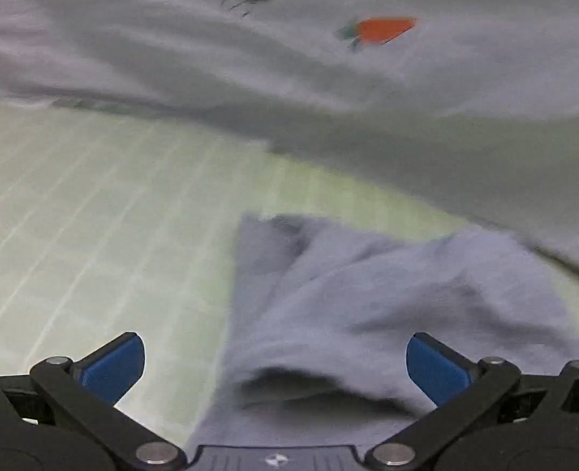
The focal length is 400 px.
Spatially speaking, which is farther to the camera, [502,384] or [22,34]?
[22,34]

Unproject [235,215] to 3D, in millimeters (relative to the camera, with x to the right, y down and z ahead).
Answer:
(-49, -18, 364)

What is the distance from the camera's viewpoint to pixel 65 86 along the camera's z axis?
410mm

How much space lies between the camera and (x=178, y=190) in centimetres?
36.6

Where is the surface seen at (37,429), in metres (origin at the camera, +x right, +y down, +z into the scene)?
(-0.044, 0.035, 0.056)

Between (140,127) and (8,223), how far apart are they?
197mm

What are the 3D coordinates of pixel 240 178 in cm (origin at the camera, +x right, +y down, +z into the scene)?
(-5.0, -5.7, 40.4)

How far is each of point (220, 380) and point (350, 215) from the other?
0.227 m

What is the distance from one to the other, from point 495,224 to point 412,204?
11.8cm

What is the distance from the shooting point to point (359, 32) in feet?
1.168

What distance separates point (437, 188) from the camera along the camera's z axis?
45.1 centimetres

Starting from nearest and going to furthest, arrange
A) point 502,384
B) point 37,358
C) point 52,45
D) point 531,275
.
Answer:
point 502,384 → point 37,358 → point 531,275 → point 52,45

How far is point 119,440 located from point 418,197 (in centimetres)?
45.2

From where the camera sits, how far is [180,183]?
1.231ft

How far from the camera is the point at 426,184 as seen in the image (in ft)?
1.478

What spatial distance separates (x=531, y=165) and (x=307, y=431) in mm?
381

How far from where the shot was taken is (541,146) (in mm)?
380

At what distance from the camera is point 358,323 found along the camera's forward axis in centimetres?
25.1

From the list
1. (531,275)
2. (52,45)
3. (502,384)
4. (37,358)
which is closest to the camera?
(502,384)

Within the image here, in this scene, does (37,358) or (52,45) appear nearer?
(37,358)

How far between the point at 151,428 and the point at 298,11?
374mm

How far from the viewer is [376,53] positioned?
0.363 m

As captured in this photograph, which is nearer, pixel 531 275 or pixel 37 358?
pixel 37 358
